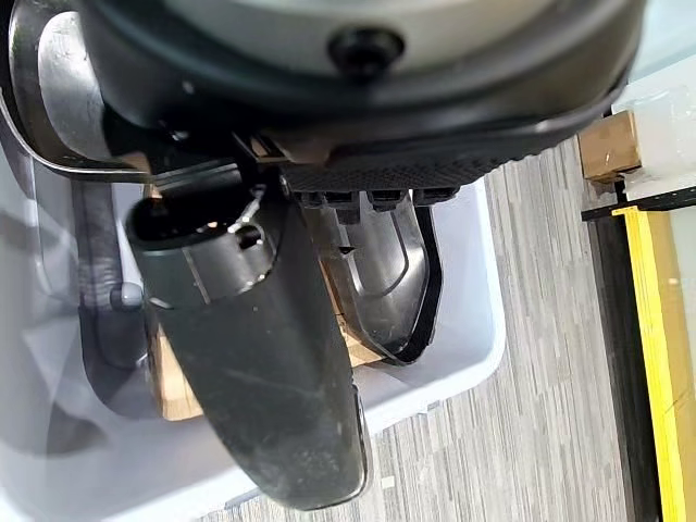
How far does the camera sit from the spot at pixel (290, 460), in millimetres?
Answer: 85 millimetres
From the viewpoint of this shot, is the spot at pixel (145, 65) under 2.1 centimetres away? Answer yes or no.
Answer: no
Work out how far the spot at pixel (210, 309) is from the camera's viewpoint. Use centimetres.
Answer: 6.0 centimetres
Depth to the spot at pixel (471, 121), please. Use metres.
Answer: 0.053 metres
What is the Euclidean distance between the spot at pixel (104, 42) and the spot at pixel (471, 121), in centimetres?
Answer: 5.7 centimetres
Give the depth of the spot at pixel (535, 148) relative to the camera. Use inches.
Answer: 2.4 inches
